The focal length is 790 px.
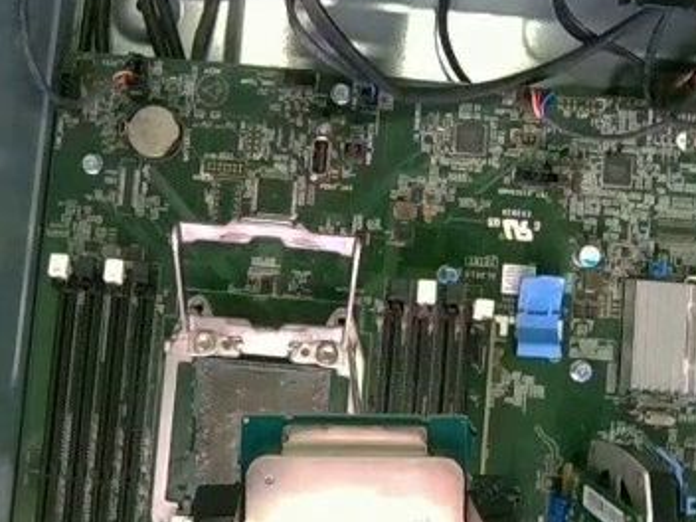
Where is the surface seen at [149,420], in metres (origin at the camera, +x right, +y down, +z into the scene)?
(-0.076, 0.060, 0.300)

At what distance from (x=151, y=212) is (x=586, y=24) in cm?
19.2

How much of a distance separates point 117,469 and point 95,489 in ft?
0.034

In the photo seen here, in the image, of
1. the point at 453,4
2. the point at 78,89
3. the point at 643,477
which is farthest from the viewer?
the point at 453,4

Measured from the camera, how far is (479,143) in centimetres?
30.6

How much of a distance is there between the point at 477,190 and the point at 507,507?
6.97 inches

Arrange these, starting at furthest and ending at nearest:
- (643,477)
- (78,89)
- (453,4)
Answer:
(453,4), (78,89), (643,477)

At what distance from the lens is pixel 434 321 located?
30.0 centimetres

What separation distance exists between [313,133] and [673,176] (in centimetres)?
14.1

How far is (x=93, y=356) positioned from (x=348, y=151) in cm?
12.4

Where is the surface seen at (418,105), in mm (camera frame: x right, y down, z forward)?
(27, -61, 305)

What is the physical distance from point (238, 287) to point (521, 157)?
0.121m

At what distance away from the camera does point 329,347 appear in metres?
0.298

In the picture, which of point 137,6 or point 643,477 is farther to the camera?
point 137,6

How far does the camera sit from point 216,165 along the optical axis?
0.302m

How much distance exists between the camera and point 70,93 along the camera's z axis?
0.960 feet

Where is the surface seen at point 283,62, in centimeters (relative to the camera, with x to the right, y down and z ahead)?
(-2.6, -8.2, 31.7)

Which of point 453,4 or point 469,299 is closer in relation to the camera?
point 469,299

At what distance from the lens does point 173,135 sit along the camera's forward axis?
0.296m

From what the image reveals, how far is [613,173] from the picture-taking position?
308 millimetres

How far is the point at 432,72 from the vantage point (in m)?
0.320

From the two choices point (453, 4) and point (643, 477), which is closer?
point (643, 477)

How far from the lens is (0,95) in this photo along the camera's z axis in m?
0.251
